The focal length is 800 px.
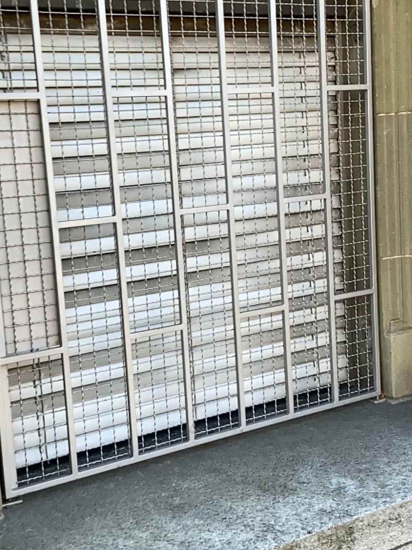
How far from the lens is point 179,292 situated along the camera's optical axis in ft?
8.52

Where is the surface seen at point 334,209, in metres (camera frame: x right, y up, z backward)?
(0.47, 0.24, -2.88)

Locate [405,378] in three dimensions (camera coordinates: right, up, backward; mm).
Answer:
(724, -376, -2890)

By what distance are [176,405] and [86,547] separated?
642 mm

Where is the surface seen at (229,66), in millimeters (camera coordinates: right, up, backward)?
(77, 693, -2625)

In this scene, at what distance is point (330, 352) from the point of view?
2965mm

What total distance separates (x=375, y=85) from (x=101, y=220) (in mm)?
1087

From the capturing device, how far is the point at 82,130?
2402mm

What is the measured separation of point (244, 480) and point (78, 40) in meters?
1.37

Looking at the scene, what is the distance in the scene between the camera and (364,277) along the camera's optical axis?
2.97 metres

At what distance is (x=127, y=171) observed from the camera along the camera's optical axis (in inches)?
98.6

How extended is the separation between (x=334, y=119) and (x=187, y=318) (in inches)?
35.0

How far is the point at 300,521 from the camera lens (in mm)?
2050

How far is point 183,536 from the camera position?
2021 mm

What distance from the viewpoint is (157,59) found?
2496 mm

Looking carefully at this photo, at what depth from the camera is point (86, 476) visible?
2380 mm
